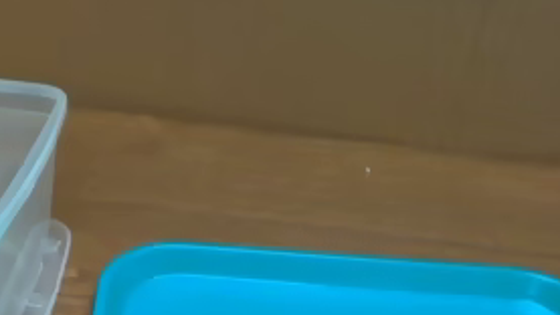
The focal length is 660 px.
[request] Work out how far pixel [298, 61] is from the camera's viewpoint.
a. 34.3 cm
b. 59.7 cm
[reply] b.
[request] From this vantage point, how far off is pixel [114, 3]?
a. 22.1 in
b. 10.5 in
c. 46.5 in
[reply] a.
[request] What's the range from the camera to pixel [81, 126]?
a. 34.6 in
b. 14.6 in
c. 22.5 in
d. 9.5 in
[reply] c.
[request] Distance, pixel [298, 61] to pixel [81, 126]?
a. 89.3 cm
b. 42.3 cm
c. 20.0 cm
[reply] c.
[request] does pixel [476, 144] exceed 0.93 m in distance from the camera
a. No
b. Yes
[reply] a.
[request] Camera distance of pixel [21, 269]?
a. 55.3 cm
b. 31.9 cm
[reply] b.
